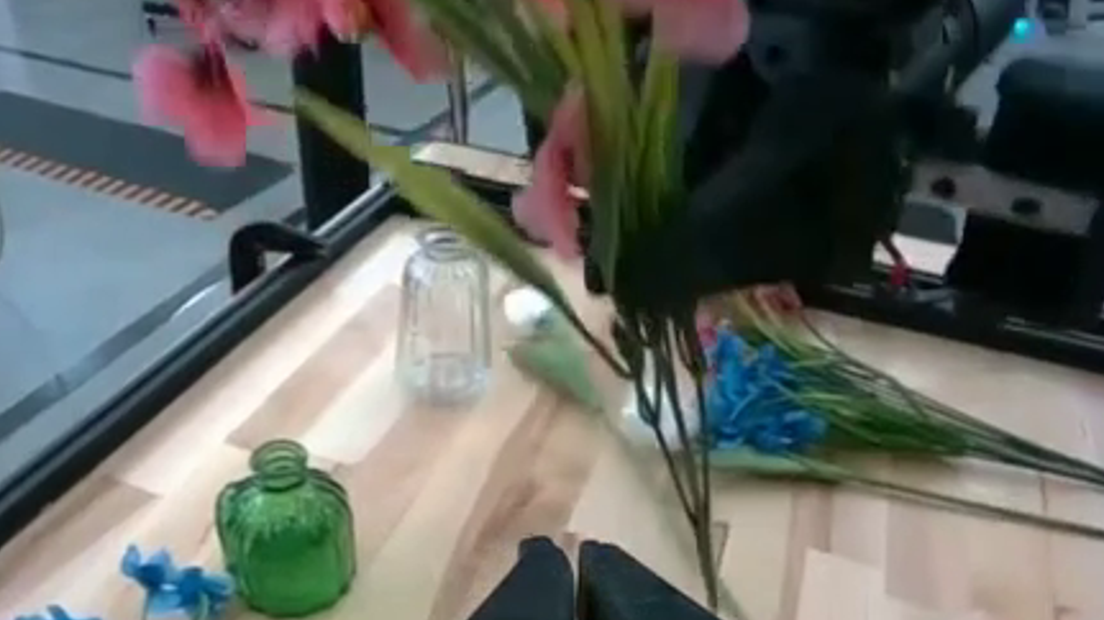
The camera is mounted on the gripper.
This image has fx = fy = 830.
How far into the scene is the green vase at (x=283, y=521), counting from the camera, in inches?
15.5 in
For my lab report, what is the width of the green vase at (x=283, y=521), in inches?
2.5 in
